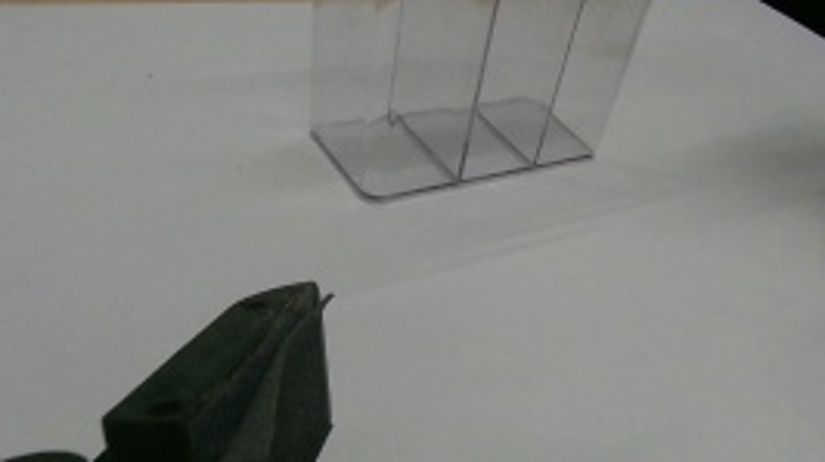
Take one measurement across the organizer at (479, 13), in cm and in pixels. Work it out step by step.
Real span ≈ 13.2 cm
Edges: (314, 58), (628, 58)
Span in the image = 628 - 314 = 314 px
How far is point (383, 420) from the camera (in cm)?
19.0
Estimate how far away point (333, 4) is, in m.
0.244
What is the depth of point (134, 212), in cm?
22.8
